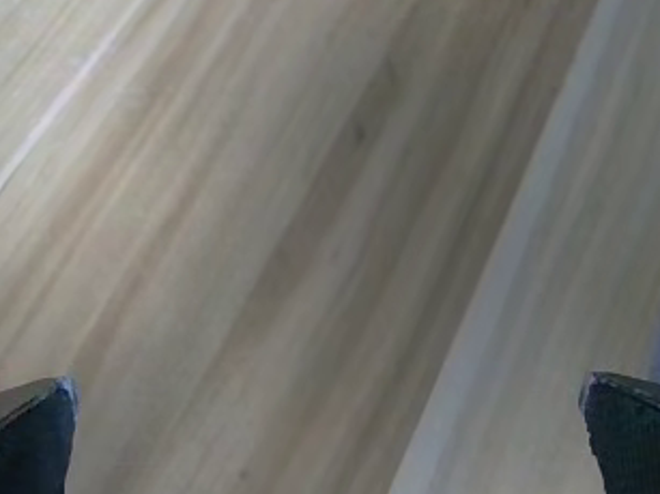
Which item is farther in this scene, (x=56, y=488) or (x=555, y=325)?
(x=555, y=325)

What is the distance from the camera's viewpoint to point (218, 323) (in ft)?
0.734

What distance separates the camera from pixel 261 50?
10.68 inches

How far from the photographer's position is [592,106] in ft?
0.917

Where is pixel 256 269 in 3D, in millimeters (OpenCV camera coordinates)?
(-20, 7, 233)

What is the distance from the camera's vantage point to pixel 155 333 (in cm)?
22.0

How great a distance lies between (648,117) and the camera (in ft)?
0.923

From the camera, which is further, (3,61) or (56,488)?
(3,61)

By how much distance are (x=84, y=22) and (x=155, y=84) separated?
0.033 meters

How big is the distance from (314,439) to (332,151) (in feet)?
0.290

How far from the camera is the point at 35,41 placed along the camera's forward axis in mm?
261

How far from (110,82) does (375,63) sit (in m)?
0.082

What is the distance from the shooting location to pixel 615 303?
24.5cm

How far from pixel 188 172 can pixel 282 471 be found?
0.091 metres

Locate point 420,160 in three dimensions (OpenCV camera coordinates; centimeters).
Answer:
(2.6, -2.5, 25.9)

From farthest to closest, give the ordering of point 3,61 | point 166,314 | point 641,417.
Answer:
1. point 3,61
2. point 166,314
3. point 641,417

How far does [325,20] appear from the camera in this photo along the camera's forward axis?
0.923ft

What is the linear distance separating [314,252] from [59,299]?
0.071 meters

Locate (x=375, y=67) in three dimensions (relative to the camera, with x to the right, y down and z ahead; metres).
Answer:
(0.013, -0.056, 0.274)

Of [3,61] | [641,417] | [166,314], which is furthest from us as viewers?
[3,61]

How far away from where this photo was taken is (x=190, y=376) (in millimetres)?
215

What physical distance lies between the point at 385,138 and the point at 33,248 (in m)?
0.108

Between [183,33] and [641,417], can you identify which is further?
[183,33]
